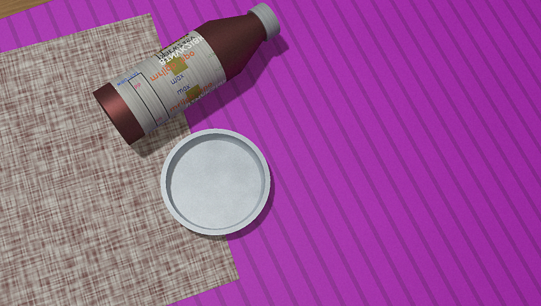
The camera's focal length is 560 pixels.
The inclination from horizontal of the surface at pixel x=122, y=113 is 24 deg.
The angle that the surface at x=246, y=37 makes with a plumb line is 52 deg.
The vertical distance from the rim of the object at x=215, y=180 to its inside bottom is 1.1 centimeters.
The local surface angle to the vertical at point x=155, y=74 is 88 deg.
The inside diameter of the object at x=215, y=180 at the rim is 7.9 centimeters.
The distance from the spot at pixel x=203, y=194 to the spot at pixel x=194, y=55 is 11.0 centimeters.
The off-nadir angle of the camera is 16 deg.
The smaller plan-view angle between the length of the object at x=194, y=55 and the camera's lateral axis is 37 deg.
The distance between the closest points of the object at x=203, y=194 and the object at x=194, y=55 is 1.9 centimeters.
